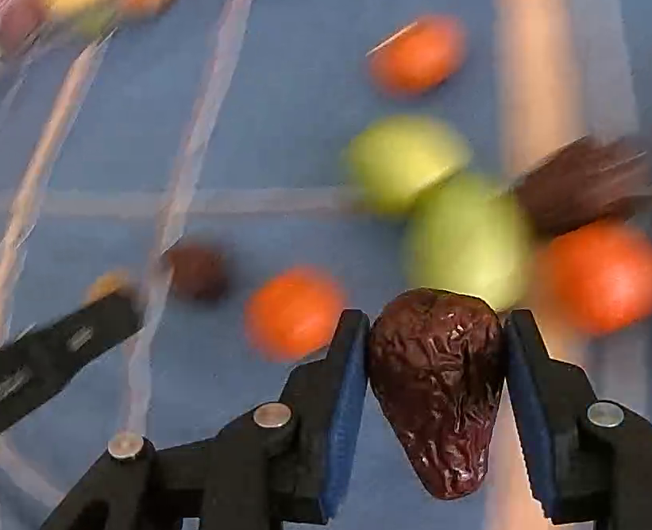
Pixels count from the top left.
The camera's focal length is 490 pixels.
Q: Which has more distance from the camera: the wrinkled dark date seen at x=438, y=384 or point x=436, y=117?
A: point x=436, y=117
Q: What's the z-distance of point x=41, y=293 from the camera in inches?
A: 12.7 inches
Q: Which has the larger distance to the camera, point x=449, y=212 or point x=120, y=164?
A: point x=120, y=164
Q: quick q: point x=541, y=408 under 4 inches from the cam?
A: yes
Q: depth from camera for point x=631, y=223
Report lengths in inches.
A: 6.4 inches
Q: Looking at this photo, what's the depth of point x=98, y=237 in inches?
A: 12.1 inches
